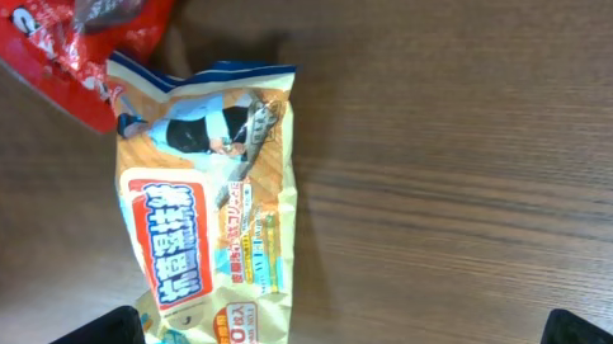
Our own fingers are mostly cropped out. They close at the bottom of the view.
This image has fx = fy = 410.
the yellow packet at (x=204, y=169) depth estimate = 23.1 cm.
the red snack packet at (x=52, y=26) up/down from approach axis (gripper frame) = 5.2 cm up.
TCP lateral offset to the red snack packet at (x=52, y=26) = 18.4 cm to the left.
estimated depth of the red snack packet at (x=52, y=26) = 25.9 cm.
